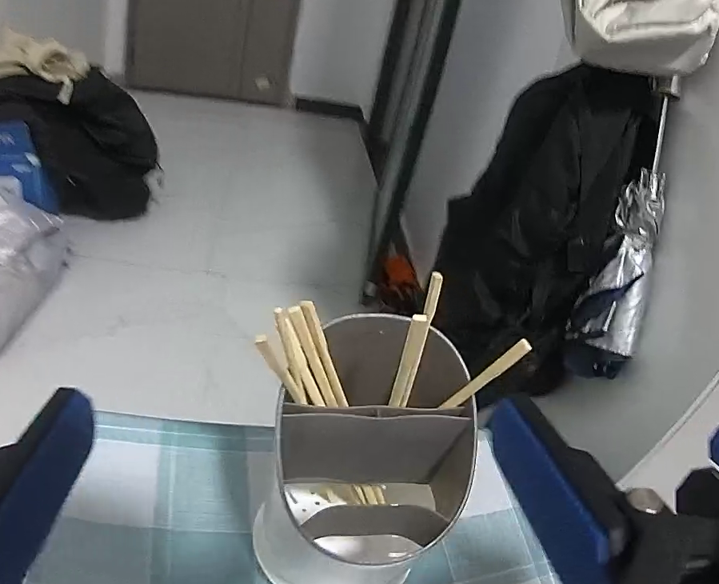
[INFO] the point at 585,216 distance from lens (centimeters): 47.1
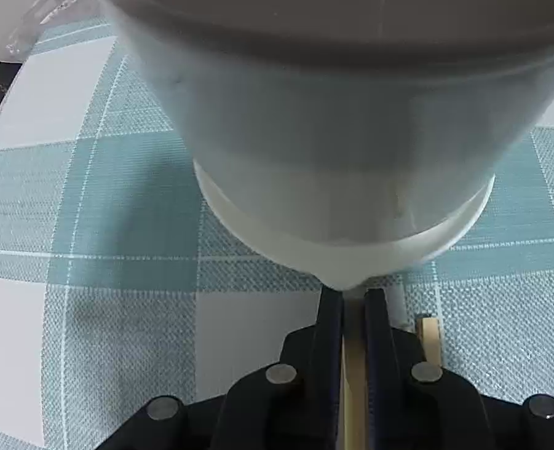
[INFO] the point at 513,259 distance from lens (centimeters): 12.9
